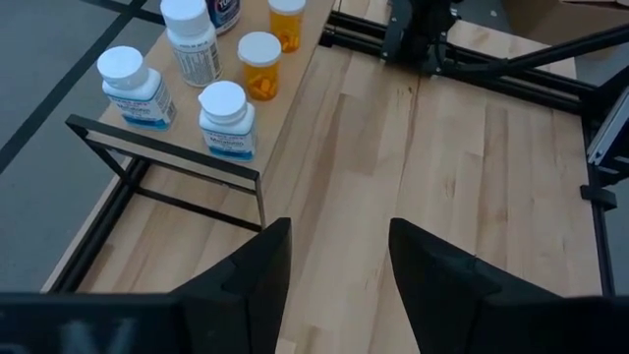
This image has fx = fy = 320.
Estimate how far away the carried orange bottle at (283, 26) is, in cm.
39.2
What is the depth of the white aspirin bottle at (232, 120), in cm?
29.1
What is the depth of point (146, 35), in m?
1.728
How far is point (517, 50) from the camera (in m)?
0.701
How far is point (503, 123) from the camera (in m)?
0.607
